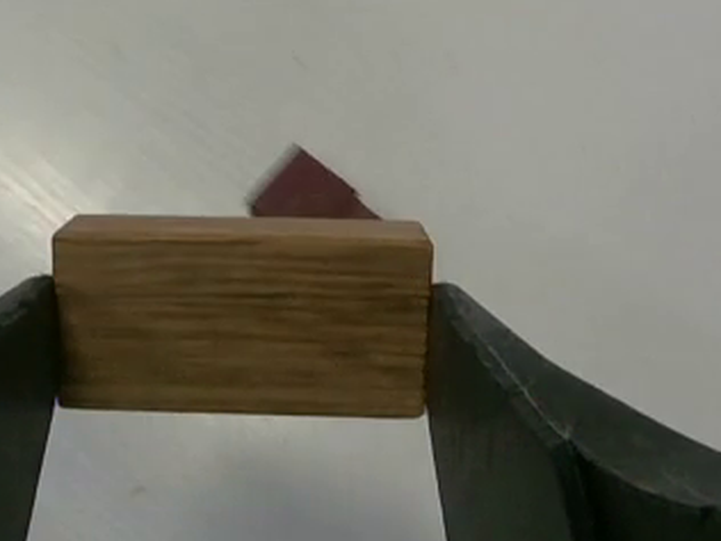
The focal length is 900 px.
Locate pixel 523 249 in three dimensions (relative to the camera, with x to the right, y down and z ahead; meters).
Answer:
(0.062, -0.008, 0.353)

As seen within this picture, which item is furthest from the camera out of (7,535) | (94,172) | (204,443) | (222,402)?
(94,172)

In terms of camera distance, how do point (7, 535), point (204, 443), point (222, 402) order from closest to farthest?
1. point (7, 535)
2. point (222, 402)
3. point (204, 443)

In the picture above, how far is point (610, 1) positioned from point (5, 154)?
26.1 cm

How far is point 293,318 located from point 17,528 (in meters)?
0.050

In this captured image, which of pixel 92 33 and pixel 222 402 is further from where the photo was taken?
pixel 92 33

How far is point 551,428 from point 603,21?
32.7cm

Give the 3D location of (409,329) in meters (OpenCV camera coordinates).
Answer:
(0.007, 0.009, 0.142)

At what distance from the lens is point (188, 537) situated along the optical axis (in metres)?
0.320

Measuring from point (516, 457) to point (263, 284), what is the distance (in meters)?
0.057

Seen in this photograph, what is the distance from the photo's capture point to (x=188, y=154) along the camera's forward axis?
35.5 centimetres

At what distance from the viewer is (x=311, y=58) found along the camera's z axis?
1.208 ft

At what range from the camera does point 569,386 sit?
0.103 meters

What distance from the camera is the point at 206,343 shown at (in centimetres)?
14.1

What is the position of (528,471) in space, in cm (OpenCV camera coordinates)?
(1.6, 1.9, 9.0)

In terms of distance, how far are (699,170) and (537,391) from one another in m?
0.295

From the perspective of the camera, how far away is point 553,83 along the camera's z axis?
0.372 meters

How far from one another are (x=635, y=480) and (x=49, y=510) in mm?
288

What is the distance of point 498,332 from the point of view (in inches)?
4.80

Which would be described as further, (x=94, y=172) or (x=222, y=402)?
(x=94, y=172)

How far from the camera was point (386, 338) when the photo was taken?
14.2 cm

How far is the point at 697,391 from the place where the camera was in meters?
0.344

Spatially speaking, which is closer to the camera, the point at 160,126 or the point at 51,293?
the point at 51,293
